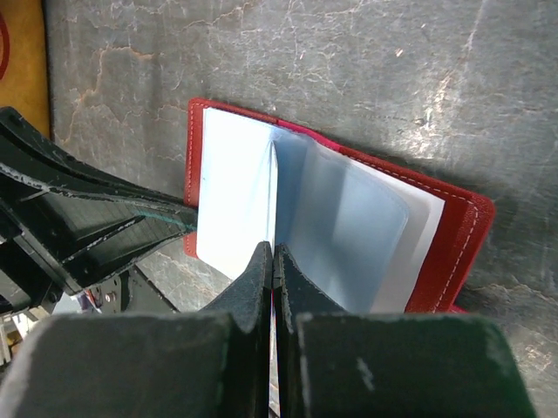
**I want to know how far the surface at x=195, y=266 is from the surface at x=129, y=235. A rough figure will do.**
59 millimeters

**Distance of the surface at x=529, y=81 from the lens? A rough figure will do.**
101 millimeters

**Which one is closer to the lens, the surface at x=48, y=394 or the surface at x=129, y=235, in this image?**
the surface at x=48, y=394

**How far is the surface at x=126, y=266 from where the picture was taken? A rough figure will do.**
204 millimeters

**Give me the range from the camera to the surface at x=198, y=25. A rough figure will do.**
191 millimeters

